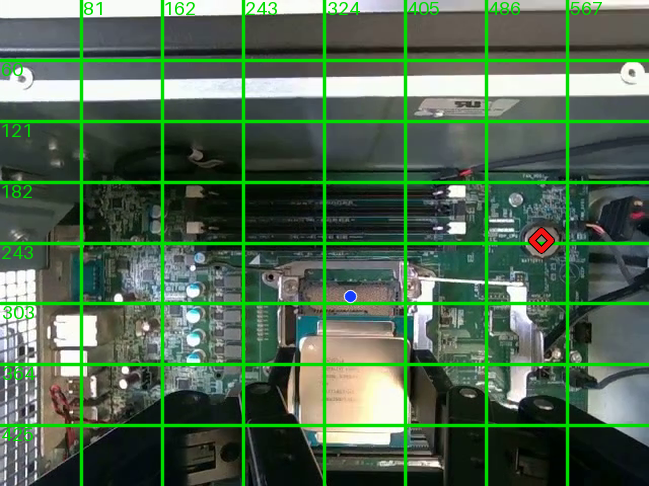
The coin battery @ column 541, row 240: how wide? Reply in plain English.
A gripper closing on the coin battery @ column 541, row 240 needs an opening of about 2.5 centimeters.
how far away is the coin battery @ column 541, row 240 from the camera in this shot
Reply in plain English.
The camera sees the coin battery @ column 541, row 240 at a depth of 23.6 centimeters.
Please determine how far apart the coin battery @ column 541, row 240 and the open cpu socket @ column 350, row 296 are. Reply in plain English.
The vector from the coin battery @ column 541, row 240 to the open cpu socket @ column 350, row 296 has a length of 11.8 centimeters.
